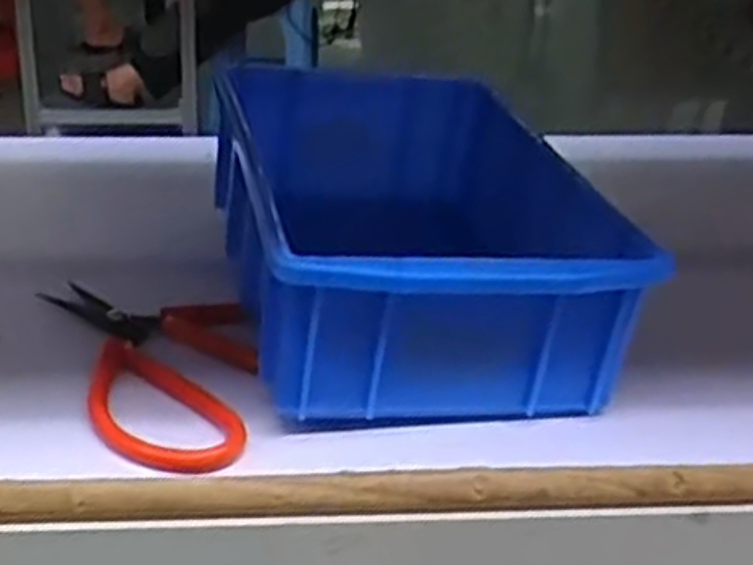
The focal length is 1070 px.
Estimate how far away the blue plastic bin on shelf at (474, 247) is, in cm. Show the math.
Edges: (230, 256), (672, 259)
Actual size ≈ 17.9 cm
Apparent size = √((672 - 230)² + (259 - 256)²) = 442 px
Distance = focal length × actual size / apparent size = 1070 × 17.9 / 442 = 43.3 cm
